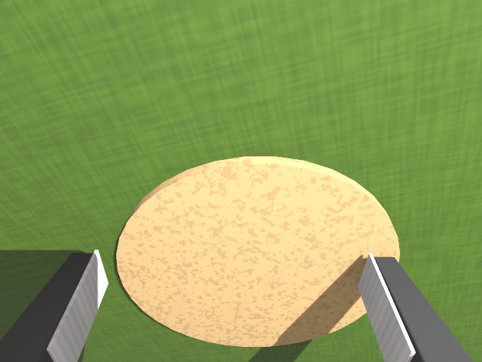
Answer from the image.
How far ahead of the fingertips, along the gripper's axis, is pixel column 437, row 292?

7 millimeters

How deep is pixel column 125, row 177 relative to the fingertips, in the gripper's pointing direction?

6 millimeters

Which way to pixel column 125, row 177 from the tool tip, left or right?

Left

Lateral offset, tool tip to pixel column 437, row 292?

83 millimeters right

Identify whether pixel column 96, row 165 is left or right of the gripper in the image.

Left

Verify: TCP axis passes within 20 millimeters of the coaster near column 253, row 251. Reply YES or NO.

YES

